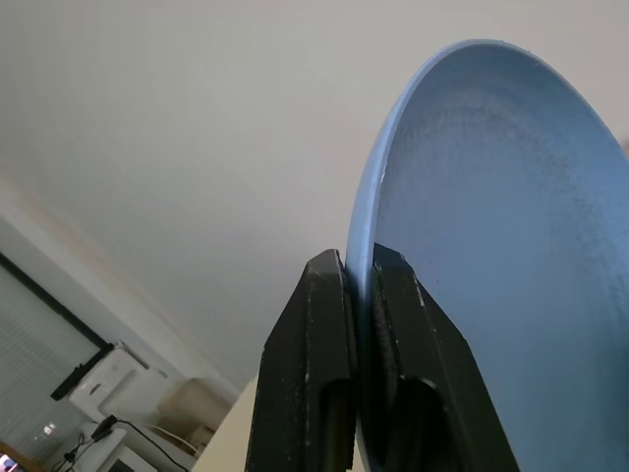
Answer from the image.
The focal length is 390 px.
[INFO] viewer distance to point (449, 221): 137 mm
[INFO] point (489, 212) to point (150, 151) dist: 899 mm
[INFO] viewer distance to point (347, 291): 74 mm
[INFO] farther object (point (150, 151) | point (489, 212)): Point (150, 151)
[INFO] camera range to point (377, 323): 69 mm
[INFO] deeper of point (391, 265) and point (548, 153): Point (548, 153)
